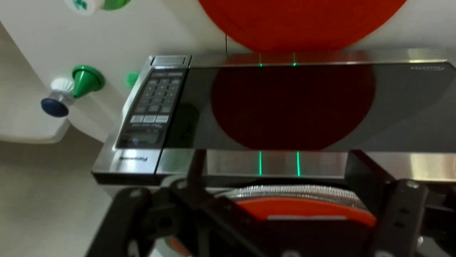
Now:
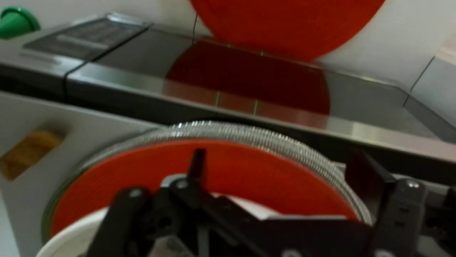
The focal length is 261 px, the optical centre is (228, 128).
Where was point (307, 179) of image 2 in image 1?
[346, 213]
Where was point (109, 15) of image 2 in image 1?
[154, 64]
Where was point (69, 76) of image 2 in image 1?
[157, 172]
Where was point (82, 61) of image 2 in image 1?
[158, 151]
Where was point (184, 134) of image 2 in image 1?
[244, 197]
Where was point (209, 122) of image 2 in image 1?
[261, 186]
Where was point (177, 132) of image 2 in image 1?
[239, 196]
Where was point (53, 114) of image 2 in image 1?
[153, 193]
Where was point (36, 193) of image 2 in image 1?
hidden
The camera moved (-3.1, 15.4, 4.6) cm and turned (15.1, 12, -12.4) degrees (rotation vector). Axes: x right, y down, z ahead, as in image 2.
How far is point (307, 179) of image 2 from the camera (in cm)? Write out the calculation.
Match in image 1: (346, 213)
Lens distortion: small
Without the rotation = (346, 213) rotated by (-15.1, -12, 12.4) degrees = (267, 310)
Shift in y = 310 - 179 = 131 px
Pixels from centre = 310 - 128 = 182 px
Depth = (focal length * move down - pixels from centre * move ahead) / shift = (261 * 15.4 - 182 * 4.6) / 131 = (4019.4 - 837.2) / 131 = 3182.2 / 131 = 24.3 cm
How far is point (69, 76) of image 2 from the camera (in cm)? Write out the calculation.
Match in image 1: (157, 172)
Lens distortion: small
Without the rotation = (157, 172) rotated by (-15.1, -12, 12.4) degrees = (67, 229)
Shift in y = 229 - 76 = 153 px
Pixels from centre = 229 - 128 = 101 px
Depth = (focal length * move down - pixels from centre * move ahead) / shift = (261 * 15.4 - 101 * 4.6) / 153 = (4019.4 - 464.6) / 153 = 3554.8 / 153 = 23.2 cm
